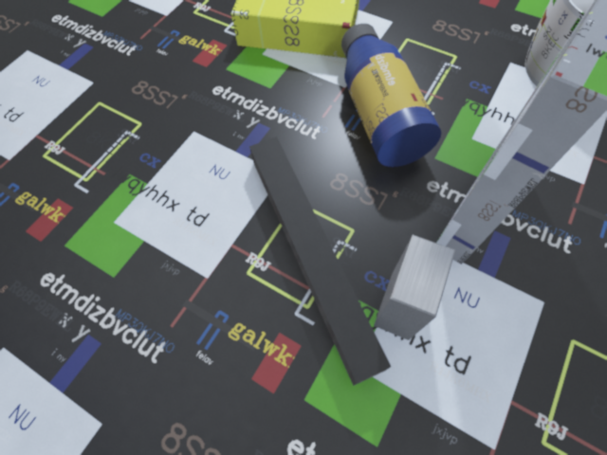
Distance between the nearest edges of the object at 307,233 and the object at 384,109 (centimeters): 6.0 centimetres
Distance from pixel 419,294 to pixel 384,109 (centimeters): 13.9 centimetres
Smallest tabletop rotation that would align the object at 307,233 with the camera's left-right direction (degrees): 67°
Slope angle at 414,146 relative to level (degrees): 90°
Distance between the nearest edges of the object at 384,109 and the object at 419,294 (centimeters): 8.2 centimetres
